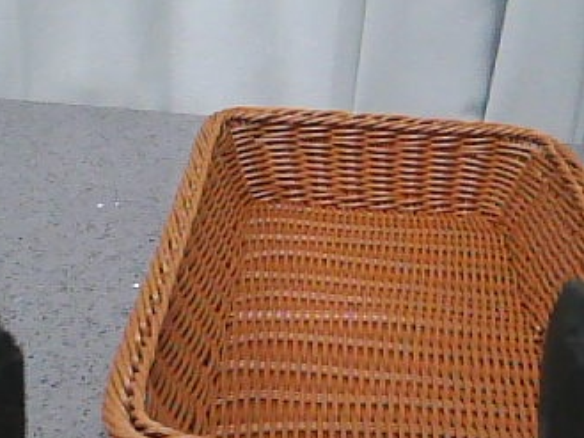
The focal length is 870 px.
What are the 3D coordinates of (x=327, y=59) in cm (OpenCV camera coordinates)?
(3.0, -13.7, 74.1)

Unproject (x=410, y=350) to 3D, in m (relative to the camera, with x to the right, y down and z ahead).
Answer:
(0.063, 0.069, 0.461)

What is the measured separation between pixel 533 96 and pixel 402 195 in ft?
0.711

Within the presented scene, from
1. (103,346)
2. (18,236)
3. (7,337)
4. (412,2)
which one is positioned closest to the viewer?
(7,337)

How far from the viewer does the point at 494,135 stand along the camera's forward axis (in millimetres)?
592

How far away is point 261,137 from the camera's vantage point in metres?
0.597

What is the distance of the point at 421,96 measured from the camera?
2.472ft

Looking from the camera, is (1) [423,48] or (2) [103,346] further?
(1) [423,48]

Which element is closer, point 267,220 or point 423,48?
point 267,220

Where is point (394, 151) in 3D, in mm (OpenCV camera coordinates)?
(71, -47, 597)

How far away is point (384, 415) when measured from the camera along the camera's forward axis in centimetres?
41.5

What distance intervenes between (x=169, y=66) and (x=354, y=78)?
16.0 cm

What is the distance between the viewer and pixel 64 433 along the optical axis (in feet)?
1.329

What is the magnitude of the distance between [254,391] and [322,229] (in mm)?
174

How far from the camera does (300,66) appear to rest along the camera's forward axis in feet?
2.453

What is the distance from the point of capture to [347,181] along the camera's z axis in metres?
0.602

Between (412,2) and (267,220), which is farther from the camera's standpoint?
(412,2)

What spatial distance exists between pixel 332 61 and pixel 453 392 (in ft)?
1.253

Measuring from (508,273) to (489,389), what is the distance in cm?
11.9

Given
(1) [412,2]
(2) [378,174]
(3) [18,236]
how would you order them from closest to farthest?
(3) [18,236]
(2) [378,174]
(1) [412,2]

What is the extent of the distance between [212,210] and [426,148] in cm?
17.1

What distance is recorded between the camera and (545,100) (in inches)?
29.57

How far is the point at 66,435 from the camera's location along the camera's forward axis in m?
0.404
